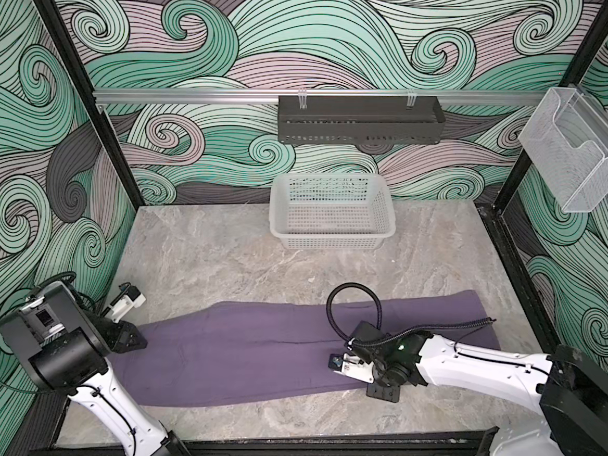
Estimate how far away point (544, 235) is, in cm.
106.2
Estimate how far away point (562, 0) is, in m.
0.818
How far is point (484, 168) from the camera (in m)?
1.174
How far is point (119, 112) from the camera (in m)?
1.021
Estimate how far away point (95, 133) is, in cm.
103.1
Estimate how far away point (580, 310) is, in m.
0.931
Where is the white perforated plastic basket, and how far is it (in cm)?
(306, 211), 121.9 cm
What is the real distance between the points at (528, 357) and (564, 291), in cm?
62.8
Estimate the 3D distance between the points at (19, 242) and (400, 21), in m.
0.935
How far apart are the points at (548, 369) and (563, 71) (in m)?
0.822
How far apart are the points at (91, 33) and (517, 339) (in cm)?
125.4
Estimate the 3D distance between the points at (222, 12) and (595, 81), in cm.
86.8
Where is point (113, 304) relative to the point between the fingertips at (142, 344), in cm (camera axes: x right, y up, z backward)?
-3.5, 10.9, 7.3
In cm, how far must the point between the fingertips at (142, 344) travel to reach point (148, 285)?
18.1
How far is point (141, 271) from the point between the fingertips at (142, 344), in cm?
23.8
